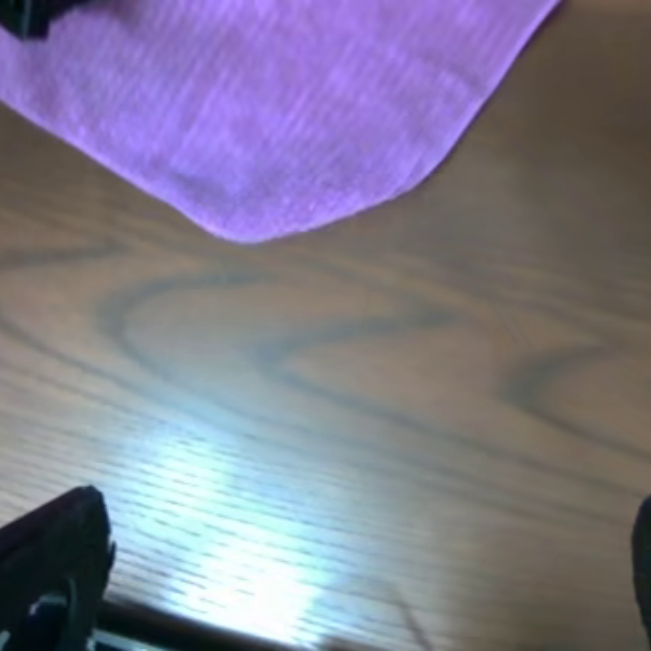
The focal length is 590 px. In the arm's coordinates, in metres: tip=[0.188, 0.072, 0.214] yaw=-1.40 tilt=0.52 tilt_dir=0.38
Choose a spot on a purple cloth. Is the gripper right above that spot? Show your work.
Purple cloth: at (275, 109)
Going straight down, the gripper lands at: (416, 418)
Error right in the image ≈ -0.079 m
Error up in the image ≈ 0.173 m
Image right, in the arm's axes = (cos(yaw), sin(yaw)) = (cos(-1.40), sin(-1.40)) = (0.170, -0.985)
Image up, in the arm's axes = (-sin(yaw), cos(yaw)) = (0.985, 0.170)
Move = error right × image right + error up × image up = -0.079 × (0.170, -0.985) + 0.173 × (0.985, 0.170) = (0.157, 0.107) m
New position = tip + move = (0.188, 0.072) + (0.157, 0.107) = (0.345, 0.179) m
Length of the move = √(0.157² + 0.107²) = 0.190 m
Lined up (within 0.02 m)? 0.190 ≥ 0.02, so no
